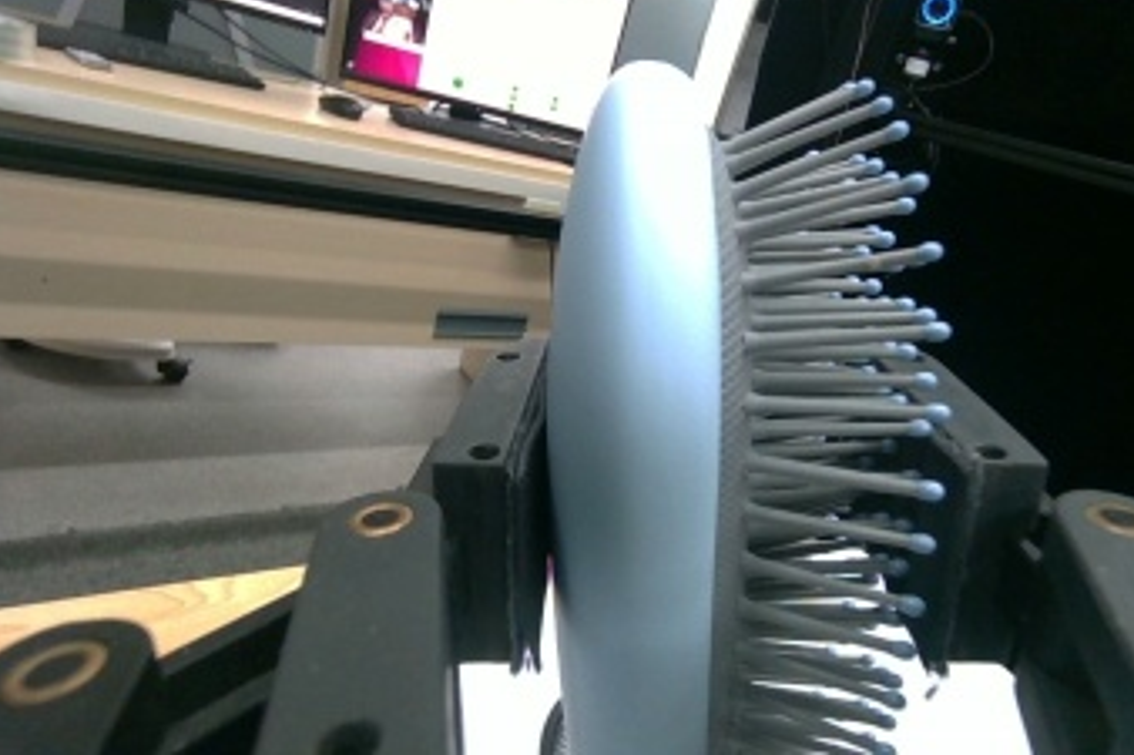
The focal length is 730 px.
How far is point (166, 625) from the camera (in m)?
0.398
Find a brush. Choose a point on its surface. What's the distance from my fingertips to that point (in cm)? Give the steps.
Where the fingertips would meet: at (691, 400), depth ≈ 11.4 cm
Brush: at (733, 411), depth ≈ 7.5 cm
Ahead = object depth - fingertip depth = 7.5 - 11.4 = -3.9 cm
Right of the fingertips ≈ 0.1 cm
Down from the fingertips ≈ -0.1 cm
Total distance = √(ahead² + right² + down²) = √((-3.9)² + 0.1² + (-0.1)²) = 3.9 cm
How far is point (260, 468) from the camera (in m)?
1.519
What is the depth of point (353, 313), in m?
1.426
